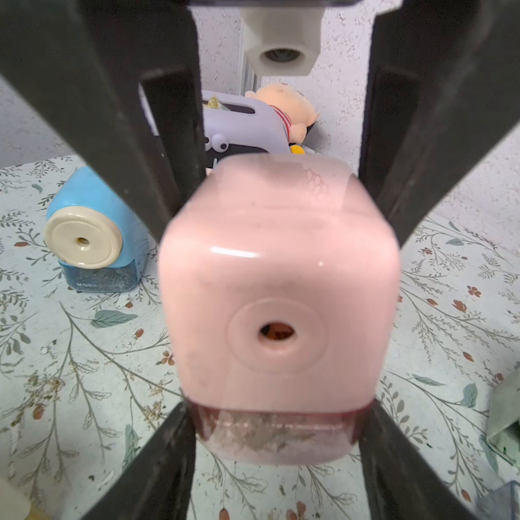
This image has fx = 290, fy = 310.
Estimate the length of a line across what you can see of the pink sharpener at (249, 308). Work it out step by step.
Physical size ≈ 4.8 cm
Opposite edges: (164, 307), (395, 311)
Size in pixels = sqrt((395 - 164)^2 + (311 - 307)^2) = 231 px
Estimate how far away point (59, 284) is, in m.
0.253
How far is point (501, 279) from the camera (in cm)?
37.4
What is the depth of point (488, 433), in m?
0.216
